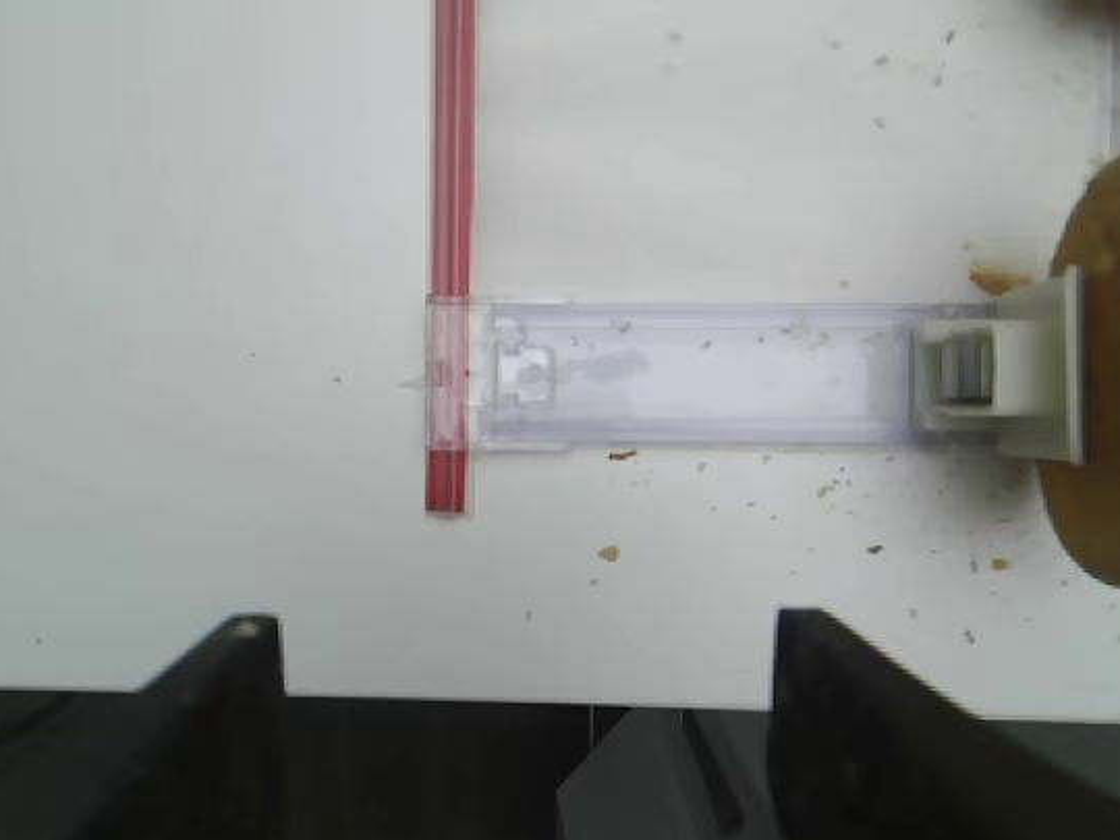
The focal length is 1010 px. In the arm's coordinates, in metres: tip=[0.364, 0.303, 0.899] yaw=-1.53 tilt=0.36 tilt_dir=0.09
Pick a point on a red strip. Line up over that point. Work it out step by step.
Red strip: at (449, 222)
Spot straight below the gripper: (531, 550)
Offset right in the picture ~ -0.021 m
Offset up in the picture ~ 0.083 m
Picture right, in the arm's axes = (cos(yaw), sin(yaw)) = (cos(-1.53), sin(-1.53)) = (0.041, -0.999)
Picture up, in the arm's axes = (-sin(yaw), cos(yaw)) = (0.999, 0.041)
Move = offset right * picture right + offset up * picture up = -0.021 * (0.041, -0.999) + 0.083 * (0.999, 0.041) = (0.082, 0.024) m
Target = tip + move = (0.364, 0.303) + (0.082, 0.024) = (0.446, 0.327) m
Distance to move = sqrt(0.082**2 + 0.024**2) = 0.085 m
Lined up to begin with (within 0.02 m)? 0.085 >= 0.02, so no
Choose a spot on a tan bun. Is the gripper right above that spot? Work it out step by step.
Tan bun: at (1116, 507)
Spot straight below the gripper: (531, 550)
Offset right in the picture ~ 0.111 m
Offset up in the picture ~ 0.015 m
Picture right, in the arm's axes = (cos(yaw), sin(yaw)) = (cos(-1.53), sin(-1.53)) = (0.041, -0.999)
Picture up, in the arm's axes = (-sin(yaw), cos(yaw)) = (0.999, 0.041)
Move = offset right * picture right + offset up * picture up = 0.111 * (0.041, -0.999) + 0.015 * (0.999, 0.041) = (0.020, -0.110) m
Target = tip + move = (0.364, 0.303) + (0.020, -0.110) = (0.384, 0.193) m
Distance to move = sqrt(0.020**2 + (-0.110)**2) = 0.112 m
Lined up (within 0.02 m)? 0.112 >= 0.02, so no
